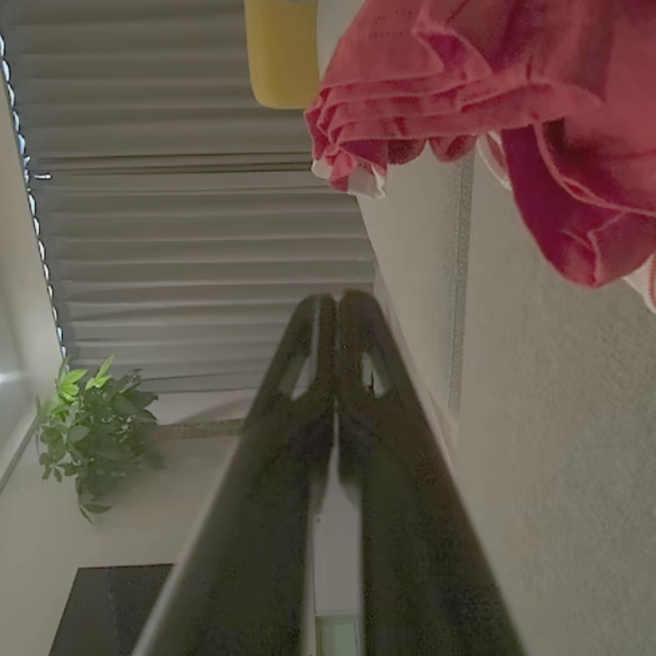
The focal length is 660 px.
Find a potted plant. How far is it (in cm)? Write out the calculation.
Pixel: (97, 428)
Opposite edges: (45, 468), (142, 391)
Size in the image = √((142 - 45)² + (468 - 391)²) = 124 px
Actual size ≈ 64.9 cm
Depth = focal length · actual size / size in the image = 660 · 64.9 / 124 = 345.4 cm
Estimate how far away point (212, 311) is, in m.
4.267
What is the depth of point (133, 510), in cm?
349.1
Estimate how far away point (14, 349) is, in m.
4.254
